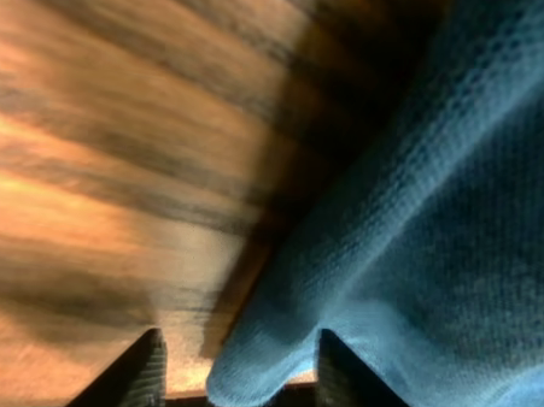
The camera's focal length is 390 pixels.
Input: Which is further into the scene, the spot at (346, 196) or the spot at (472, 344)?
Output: The spot at (472, 344).
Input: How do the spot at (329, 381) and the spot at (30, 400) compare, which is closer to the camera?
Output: The spot at (329, 381).
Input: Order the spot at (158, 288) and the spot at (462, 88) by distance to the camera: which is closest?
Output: The spot at (462, 88).
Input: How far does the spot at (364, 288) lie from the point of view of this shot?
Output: Approx. 87 mm.
